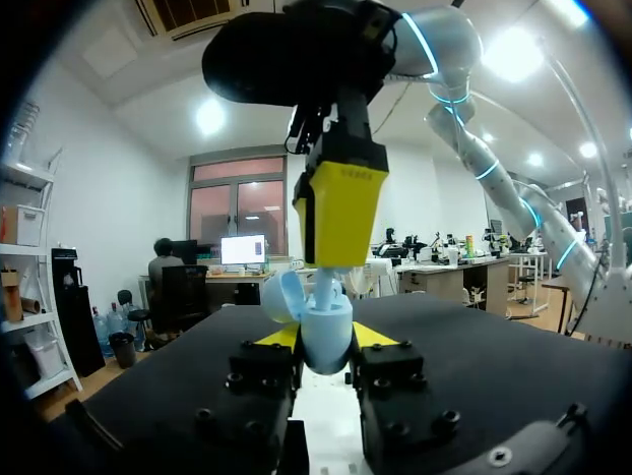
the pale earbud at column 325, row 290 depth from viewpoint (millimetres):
93
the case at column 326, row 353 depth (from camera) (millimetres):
91
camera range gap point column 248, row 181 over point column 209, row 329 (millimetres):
2561
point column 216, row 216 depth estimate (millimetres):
2936
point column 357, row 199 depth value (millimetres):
76
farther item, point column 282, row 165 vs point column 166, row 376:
point column 282, row 165
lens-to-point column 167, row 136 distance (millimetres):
2079
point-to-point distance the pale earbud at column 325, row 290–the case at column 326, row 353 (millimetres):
32
